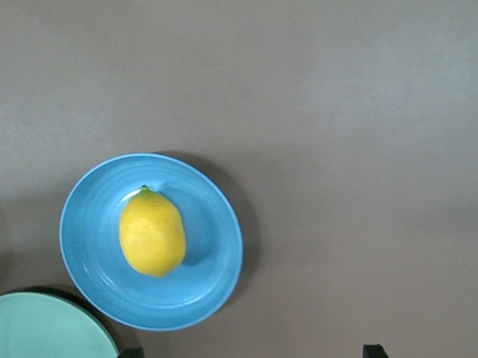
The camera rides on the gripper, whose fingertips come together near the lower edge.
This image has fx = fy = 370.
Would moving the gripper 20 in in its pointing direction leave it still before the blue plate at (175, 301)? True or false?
false
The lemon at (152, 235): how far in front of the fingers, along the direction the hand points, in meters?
about 0.187 m
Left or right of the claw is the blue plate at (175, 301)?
left
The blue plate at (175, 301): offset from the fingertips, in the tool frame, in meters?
left 0.103 m, down 0.065 m and forward 0.247 m
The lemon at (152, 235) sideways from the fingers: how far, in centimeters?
left 10.6 cm
